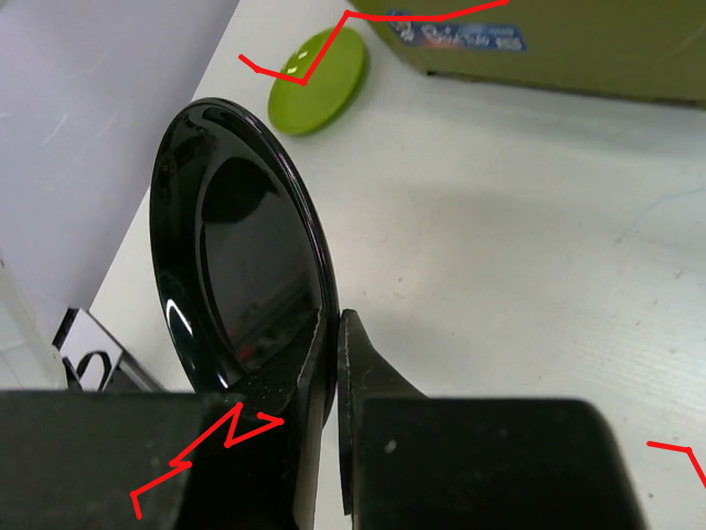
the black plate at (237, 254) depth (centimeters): 21
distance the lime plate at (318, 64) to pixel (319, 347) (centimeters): 52
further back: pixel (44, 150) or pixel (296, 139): pixel (44, 150)
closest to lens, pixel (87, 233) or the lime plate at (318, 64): lime plate at (318, 64)
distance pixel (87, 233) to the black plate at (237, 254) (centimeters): 65
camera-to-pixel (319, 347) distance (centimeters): 11
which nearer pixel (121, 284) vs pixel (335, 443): pixel (335, 443)
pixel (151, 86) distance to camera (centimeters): 74
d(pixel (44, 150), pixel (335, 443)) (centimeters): 64
